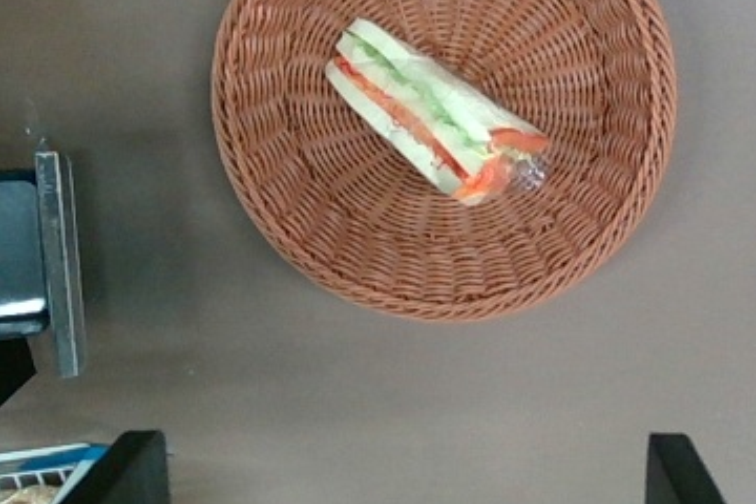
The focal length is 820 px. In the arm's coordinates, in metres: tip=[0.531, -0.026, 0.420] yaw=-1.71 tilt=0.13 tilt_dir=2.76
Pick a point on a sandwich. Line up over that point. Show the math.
Sandwich: pixel (433, 116)
Spot straight below the gripper: (465, 121)
Error right in the picture ≈ -0.018 m
Error up in the picture ≈ 0.001 m
Picture right, in the arm's axes = (cos(yaw), sin(yaw)) = (cos(-1.71), sin(-1.71)) = (-0.139, -0.990)
Picture up, in the arm's axes = (-sin(yaw), cos(yaw)) = (0.990, -0.139)
Move = error right · picture right + error up · picture up = -0.018 · (-0.139, -0.990) + 0.001 · (0.990, -0.139) = (0.003, 0.018) m
Goal = tip + move = (0.531, -0.026) + (0.003, 0.018) = (0.534, -0.008) m
Distance to move = √(0.003² + 0.018²) = 0.018 m
Lined up already (within 0.02 m)? 0.018 < 0.02, so yes
